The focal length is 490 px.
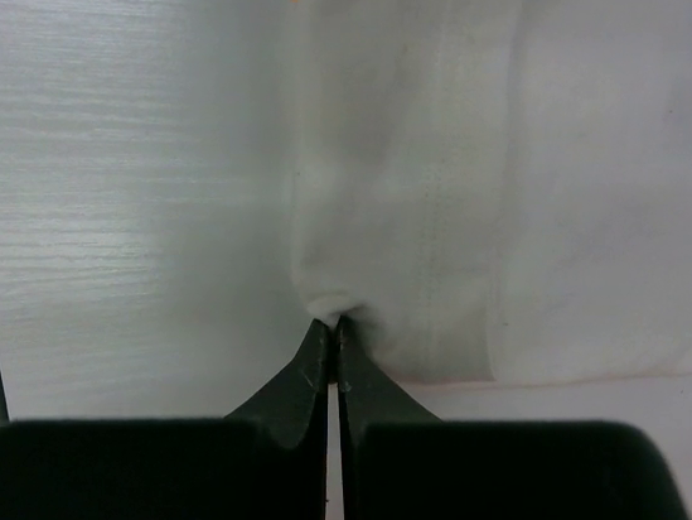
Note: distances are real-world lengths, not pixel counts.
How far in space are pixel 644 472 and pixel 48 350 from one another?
144 millimetres

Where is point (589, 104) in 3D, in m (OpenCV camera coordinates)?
(0.077, -0.049, 0.156)

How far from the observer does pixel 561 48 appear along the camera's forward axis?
5.86 inches

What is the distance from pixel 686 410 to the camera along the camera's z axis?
20.5 cm

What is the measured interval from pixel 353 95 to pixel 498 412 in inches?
4.79

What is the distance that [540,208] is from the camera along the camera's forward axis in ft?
0.53

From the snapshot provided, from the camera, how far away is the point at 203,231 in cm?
13.6

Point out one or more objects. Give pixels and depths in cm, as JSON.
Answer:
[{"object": "hem", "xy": [454, 303], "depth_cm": 16.1}]

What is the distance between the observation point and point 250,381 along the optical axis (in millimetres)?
151

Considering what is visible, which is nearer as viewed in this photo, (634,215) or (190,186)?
(190,186)

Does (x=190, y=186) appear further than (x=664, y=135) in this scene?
No

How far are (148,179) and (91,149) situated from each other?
0.01 meters

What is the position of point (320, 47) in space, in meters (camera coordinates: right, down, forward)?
(-0.007, -0.057, 0.132)

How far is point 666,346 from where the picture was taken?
0.19 metres

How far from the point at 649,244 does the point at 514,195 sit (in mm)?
60

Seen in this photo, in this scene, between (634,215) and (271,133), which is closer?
(271,133)

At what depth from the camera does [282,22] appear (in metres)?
0.13

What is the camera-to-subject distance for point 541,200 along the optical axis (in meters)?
0.16
